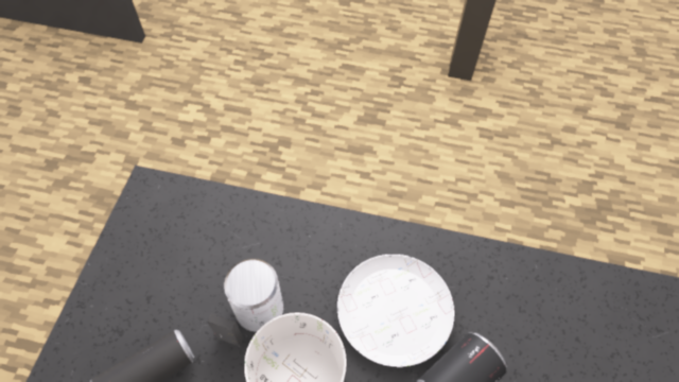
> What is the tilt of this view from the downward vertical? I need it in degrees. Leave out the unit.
31
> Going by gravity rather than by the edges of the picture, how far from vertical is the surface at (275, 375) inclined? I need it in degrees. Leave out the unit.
90
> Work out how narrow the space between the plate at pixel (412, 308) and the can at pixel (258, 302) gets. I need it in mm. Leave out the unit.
84
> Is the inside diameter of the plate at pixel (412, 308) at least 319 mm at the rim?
No
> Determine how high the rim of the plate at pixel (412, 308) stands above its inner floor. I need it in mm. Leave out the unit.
15
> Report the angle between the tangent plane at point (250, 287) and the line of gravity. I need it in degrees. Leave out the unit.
90
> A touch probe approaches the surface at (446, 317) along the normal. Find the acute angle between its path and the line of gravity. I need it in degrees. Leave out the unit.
38
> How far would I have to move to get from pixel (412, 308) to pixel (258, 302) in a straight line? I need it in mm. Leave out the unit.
249
